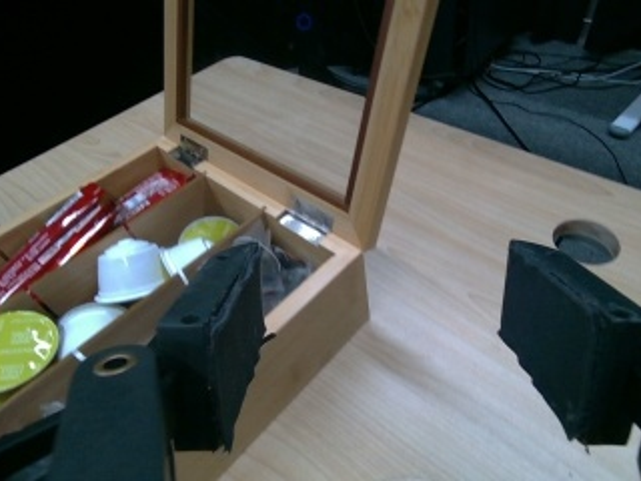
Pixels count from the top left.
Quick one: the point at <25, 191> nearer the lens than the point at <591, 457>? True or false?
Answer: False
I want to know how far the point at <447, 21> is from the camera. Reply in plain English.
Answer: About 147.5 cm.
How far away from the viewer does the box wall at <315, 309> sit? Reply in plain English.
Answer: The depth is 25.3 cm.
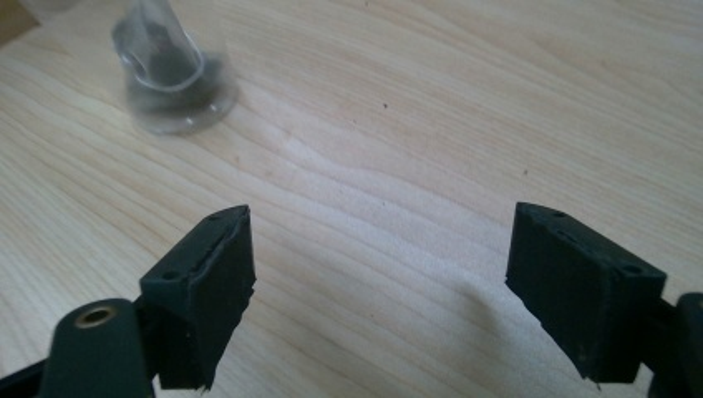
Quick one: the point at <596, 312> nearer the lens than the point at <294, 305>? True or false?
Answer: True
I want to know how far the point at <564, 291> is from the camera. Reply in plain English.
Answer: About 7.3 cm.
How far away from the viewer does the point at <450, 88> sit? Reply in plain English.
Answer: The depth is 16.3 cm.
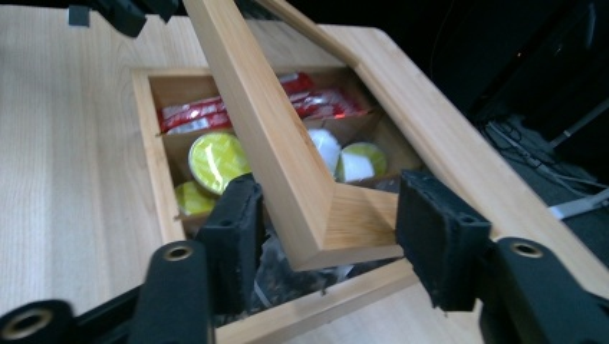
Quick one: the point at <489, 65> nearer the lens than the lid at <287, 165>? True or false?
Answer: False
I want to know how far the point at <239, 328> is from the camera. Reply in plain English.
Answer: About 15.9 cm.
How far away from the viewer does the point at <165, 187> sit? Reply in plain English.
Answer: The depth is 19.7 cm.
